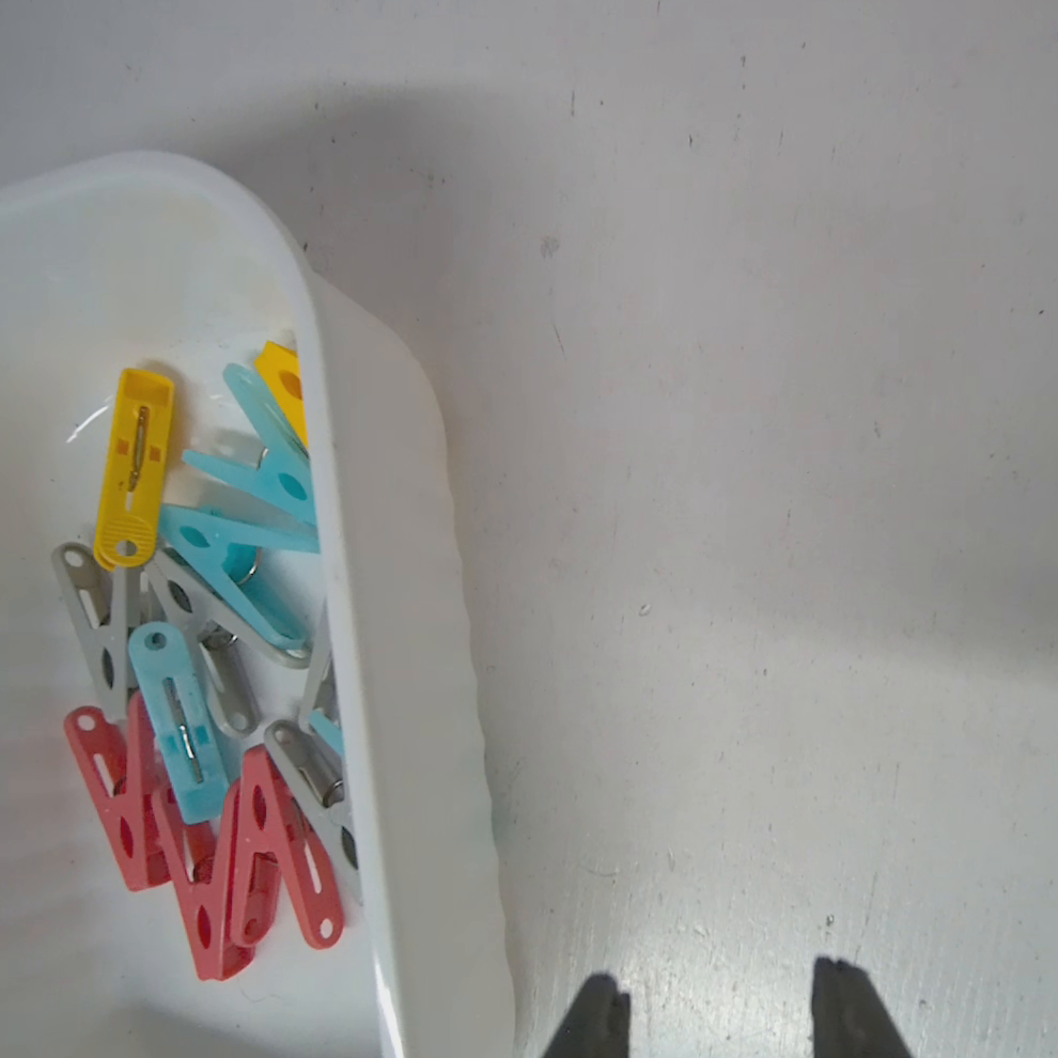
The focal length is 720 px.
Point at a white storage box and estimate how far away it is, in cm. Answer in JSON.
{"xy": [21, 1045], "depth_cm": 19.7}
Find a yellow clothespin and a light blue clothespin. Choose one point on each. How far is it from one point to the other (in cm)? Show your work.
Yellow clothespin: pixel (143, 413), depth: about 20.8 cm
Light blue clothespin: pixel (200, 768), depth: about 20.2 cm
Offset across the image: about 9.7 cm
Depth offset = 20.8 - 20.2 = 0.6 cm
Total distance = sqrt(offset across the image^2 + depth offset^2) = sqrt(9.7^2 + 0.6^2) = 9.7 cm
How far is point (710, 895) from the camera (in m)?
0.18
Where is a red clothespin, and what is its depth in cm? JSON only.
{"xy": [278, 844], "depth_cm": 19.6}
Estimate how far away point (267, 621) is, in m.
0.20
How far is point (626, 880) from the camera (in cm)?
19.0
